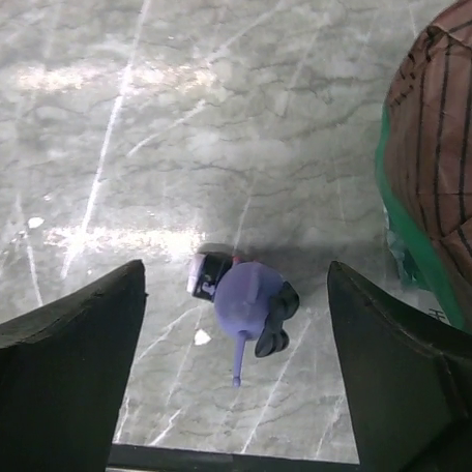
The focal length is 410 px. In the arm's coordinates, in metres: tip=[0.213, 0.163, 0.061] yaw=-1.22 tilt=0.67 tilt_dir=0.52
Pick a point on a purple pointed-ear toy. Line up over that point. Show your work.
Purple pointed-ear toy: at (243, 290)
Going straight down, the gripper lands at: (254, 236)
Offset right in the picture ≈ 0.000 m
Offset up in the picture ≈ -0.014 m
Picture right, in the arm's axes = (cos(yaw), sin(yaw)) = (cos(-1.22), sin(-1.22)) = (0.344, -0.939)
Picture up, in the arm's axes = (-sin(yaw), cos(yaw)) = (0.939, 0.344)
Move = offset right × picture right + offset up × picture up = 0.000 × (0.344, -0.939) + (-0.014) × (0.939, 0.344) = (-0.013, -0.005) m
Goal = tip + move = (0.213, 0.163) + (-0.013, -0.005) = (0.200, 0.158) m
Distance to move = √((-0.013)² + (-0.005)²) = 0.014 m
Lined up before moving (within 0.02 m)? 0.014 < 0.02, so yes
